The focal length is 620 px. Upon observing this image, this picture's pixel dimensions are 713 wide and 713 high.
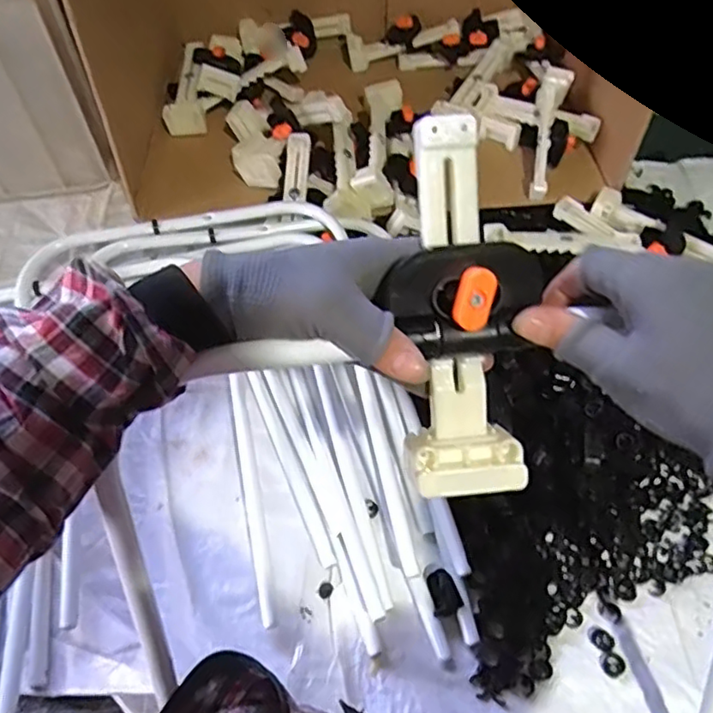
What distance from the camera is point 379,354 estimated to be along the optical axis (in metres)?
0.298

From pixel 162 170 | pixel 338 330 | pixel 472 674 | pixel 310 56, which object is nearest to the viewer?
pixel 338 330

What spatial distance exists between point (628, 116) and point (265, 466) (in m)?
0.708

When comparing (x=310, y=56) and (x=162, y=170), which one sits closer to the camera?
(x=162, y=170)

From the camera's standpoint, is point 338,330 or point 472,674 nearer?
point 338,330

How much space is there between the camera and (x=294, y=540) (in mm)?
644

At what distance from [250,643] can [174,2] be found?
3.401 ft

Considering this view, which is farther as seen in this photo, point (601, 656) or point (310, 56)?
point (310, 56)

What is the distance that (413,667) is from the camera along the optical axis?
1.930ft

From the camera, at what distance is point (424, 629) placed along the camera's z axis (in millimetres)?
612

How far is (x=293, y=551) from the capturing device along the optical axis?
63.8cm

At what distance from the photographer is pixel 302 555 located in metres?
0.637

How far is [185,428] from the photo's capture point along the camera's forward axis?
2.384ft

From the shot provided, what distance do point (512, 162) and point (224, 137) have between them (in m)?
0.488

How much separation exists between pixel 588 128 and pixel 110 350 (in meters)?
0.862

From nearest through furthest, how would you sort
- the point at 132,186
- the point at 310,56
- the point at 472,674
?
1. the point at 472,674
2. the point at 132,186
3. the point at 310,56

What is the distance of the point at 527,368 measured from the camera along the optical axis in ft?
2.281

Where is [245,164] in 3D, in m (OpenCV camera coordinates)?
(-0.169, -0.292, 0.949)

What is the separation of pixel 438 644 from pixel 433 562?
0.078 m

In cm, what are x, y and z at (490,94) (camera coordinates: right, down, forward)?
(21.6, -42.3, 100.6)

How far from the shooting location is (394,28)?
1.136 metres

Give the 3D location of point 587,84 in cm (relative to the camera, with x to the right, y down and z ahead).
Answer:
(37.0, -43.6, 100.0)

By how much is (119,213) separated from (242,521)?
0.561m
